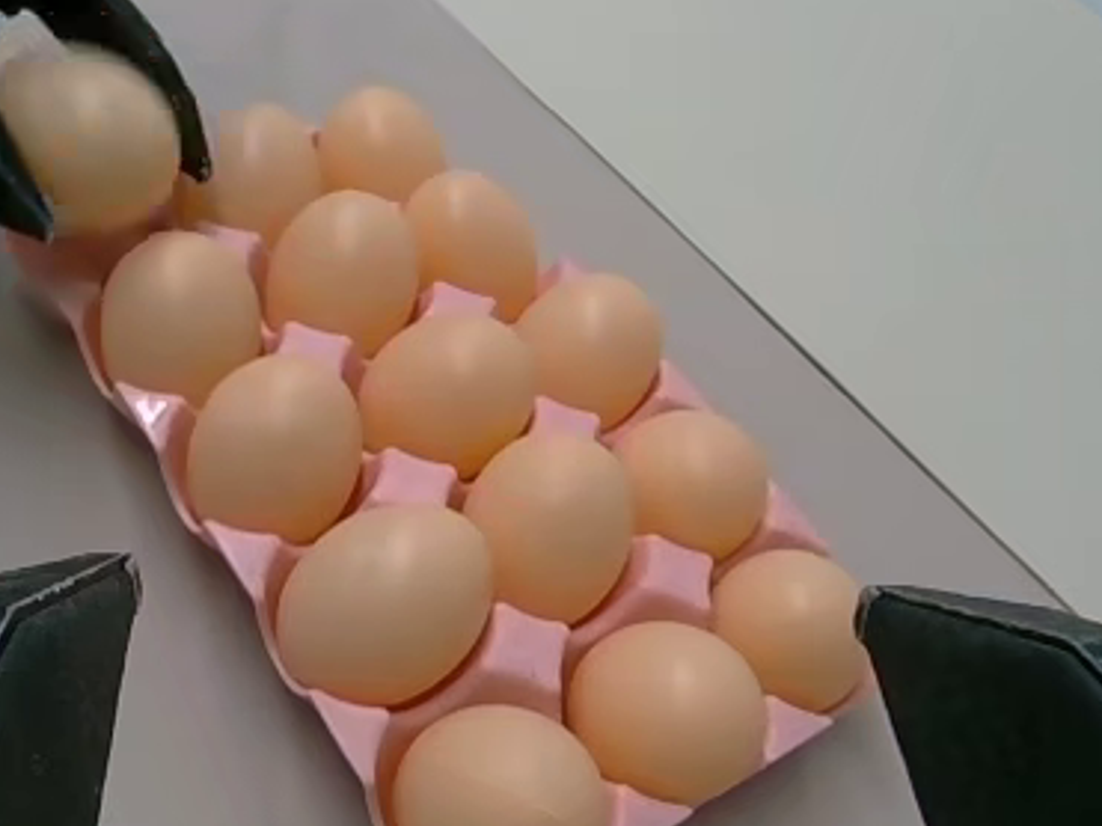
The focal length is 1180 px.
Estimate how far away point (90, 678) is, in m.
0.09
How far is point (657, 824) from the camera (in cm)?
22.8
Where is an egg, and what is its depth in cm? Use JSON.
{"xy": [384, 604], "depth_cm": 23.3}
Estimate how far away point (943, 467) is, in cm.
35.5
